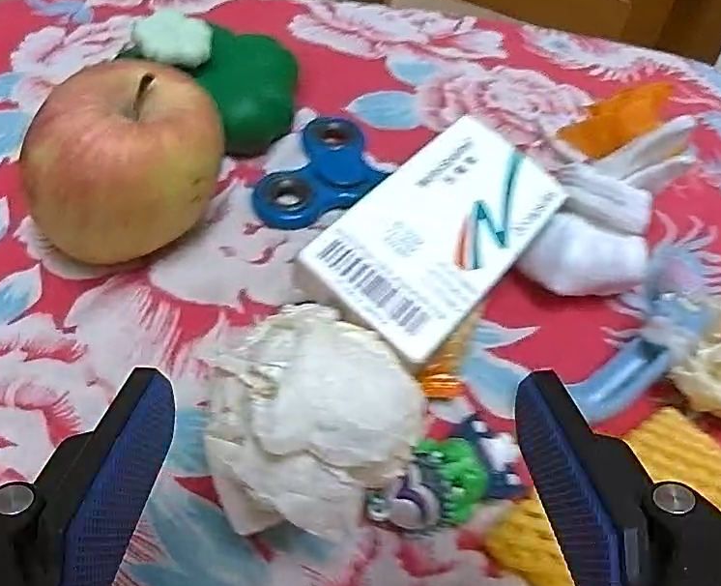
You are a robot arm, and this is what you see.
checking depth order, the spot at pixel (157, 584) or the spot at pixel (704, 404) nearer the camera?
the spot at pixel (157, 584)
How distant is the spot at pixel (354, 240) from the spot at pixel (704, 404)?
roughly 13.9 cm
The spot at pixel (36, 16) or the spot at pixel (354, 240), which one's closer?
the spot at pixel (354, 240)
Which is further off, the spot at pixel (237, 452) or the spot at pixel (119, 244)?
the spot at pixel (119, 244)
